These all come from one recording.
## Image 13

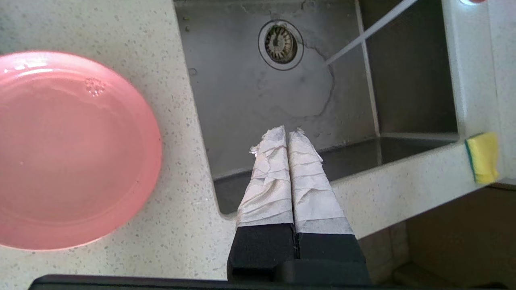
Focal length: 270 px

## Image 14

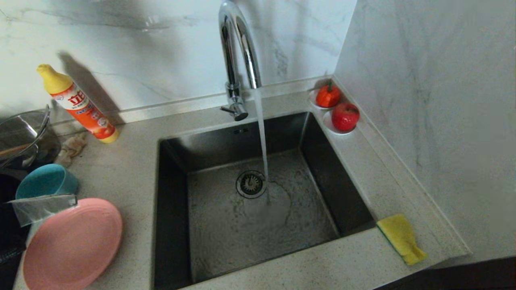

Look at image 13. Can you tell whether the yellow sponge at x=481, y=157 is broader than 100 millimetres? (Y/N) N
